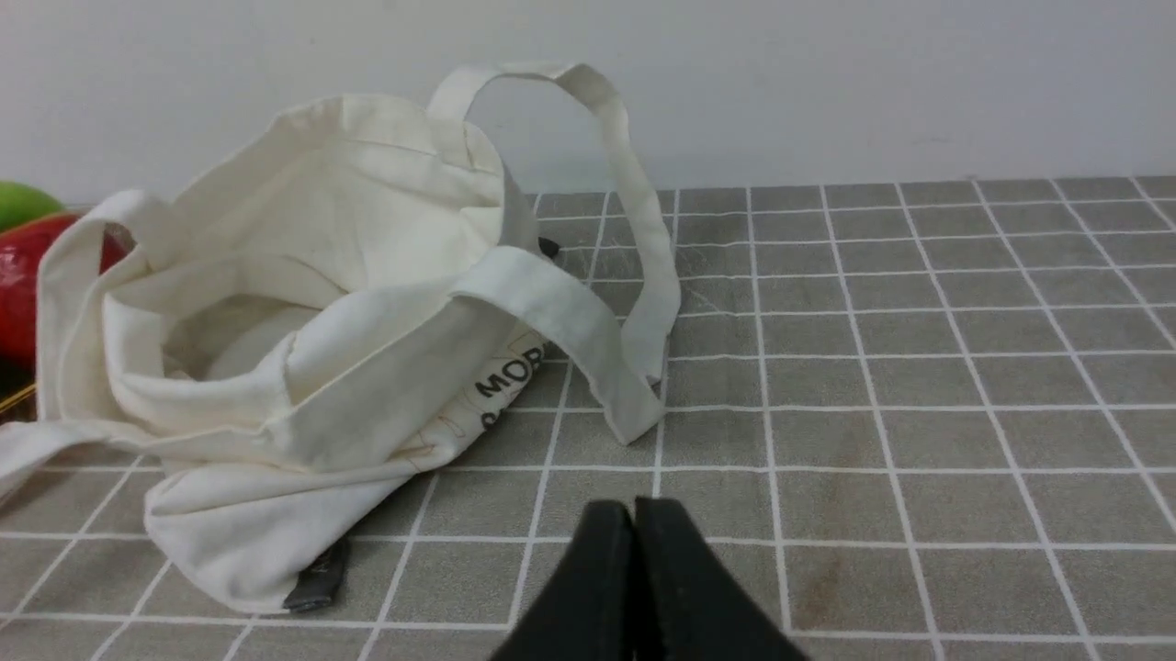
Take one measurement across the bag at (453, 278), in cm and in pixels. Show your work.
Actual size ≈ 30.3 cm
Edge pixels: (112, 444), (648, 184)
Size in pixels = sqrt((648 - 112)^2 + (444 - 184)^2) = 596 px
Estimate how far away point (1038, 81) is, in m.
0.520
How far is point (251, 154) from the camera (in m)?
0.436
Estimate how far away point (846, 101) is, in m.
0.542
